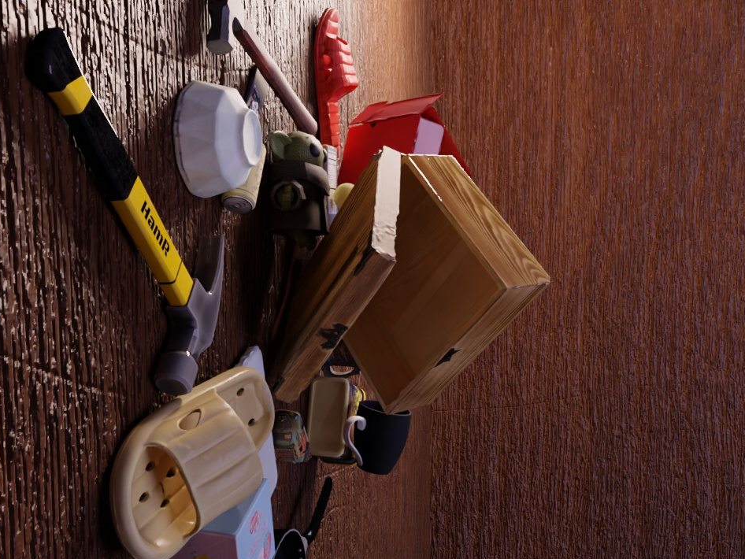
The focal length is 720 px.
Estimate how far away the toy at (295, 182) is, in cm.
95.0
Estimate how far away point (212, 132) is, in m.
0.694
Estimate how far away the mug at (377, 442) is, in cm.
111.6
